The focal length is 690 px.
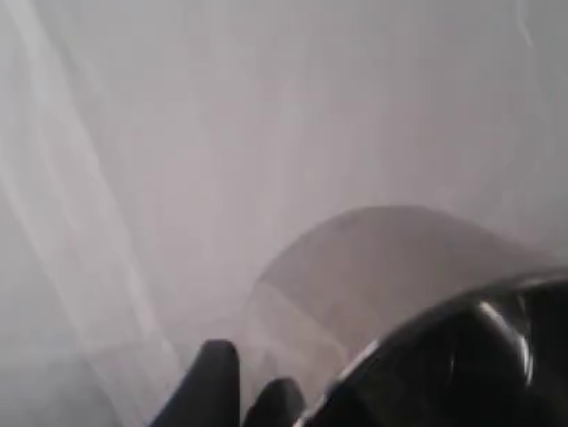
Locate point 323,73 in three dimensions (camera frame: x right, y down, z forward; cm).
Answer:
(2.0, -7.1, 35.2)

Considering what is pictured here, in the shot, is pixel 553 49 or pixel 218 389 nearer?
pixel 218 389

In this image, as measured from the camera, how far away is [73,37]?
1.129ft

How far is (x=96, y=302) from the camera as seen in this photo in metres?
0.441

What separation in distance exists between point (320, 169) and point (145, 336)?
0.558 ft

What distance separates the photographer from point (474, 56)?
1.135ft

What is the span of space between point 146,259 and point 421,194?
0.169 metres

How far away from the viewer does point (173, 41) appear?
0.344 meters

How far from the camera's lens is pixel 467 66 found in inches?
13.73

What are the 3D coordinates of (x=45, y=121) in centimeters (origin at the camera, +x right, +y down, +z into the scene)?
(-12.9, -5.0, 37.0)

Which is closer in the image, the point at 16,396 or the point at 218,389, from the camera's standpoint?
the point at 218,389

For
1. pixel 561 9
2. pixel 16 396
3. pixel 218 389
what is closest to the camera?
pixel 218 389

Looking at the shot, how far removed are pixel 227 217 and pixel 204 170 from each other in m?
0.033

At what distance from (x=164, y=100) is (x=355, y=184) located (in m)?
0.115

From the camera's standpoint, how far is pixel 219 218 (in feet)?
1.320

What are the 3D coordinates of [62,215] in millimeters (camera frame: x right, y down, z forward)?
(-132, 1, 405)

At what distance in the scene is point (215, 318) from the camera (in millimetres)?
444

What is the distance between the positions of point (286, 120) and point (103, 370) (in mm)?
228

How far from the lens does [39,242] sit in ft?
1.366

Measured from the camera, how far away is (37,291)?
43.8 cm

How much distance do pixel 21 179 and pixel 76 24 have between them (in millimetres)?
101

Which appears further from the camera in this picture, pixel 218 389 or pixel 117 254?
pixel 117 254

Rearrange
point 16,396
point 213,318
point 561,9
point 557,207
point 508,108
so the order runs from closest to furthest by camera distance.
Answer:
point 561,9
point 508,108
point 557,207
point 213,318
point 16,396
